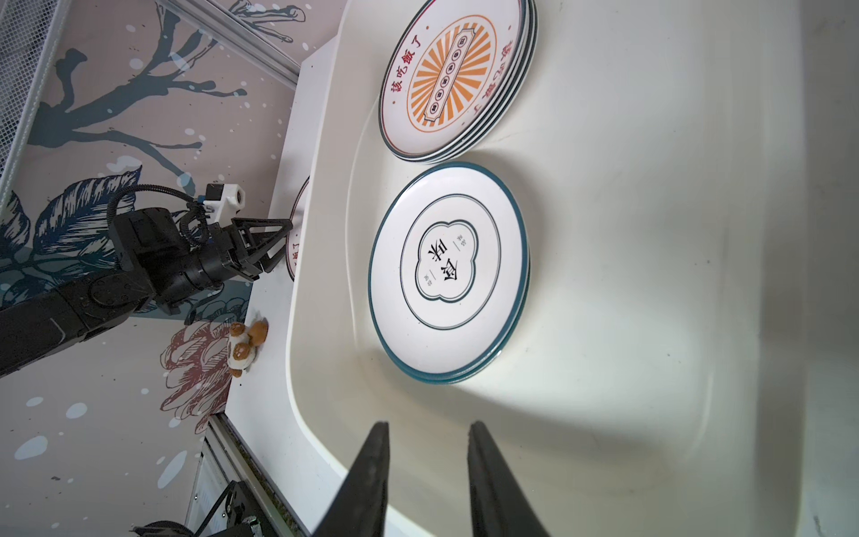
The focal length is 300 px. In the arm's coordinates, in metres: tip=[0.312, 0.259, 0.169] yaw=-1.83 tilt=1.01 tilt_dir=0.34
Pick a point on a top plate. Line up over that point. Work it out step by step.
Top plate: at (448, 68)
Where the gripper would land: (574, 397)
Gap right in the image ≈ -0.067 m
Gap up in the image ≈ 0.288 m
Image right, in the arm's axes = (cos(yaw), sin(yaw)) = (cos(-1.83), sin(-1.83)) = (-0.256, -0.967)
Image up, in the arm's axes = (-sin(yaw), cos(yaw)) = (0.967, -0.256)
Move = gap right * image right + gap up * image up = -0.067 * (-0.256, -0.967) + 0.288 * (0.967, -0.256) = (0.296, -0.009) m
Target = tip + move = (0.312, 0.259) + (0.296, -0.009) = (0.608, 0.250) m
Distance to move = sqrt(0.296^2 + (-0.009)^2) = 0.296 m
Already lined up (within 0.02 m)? 0.296 >= 0.02, so no
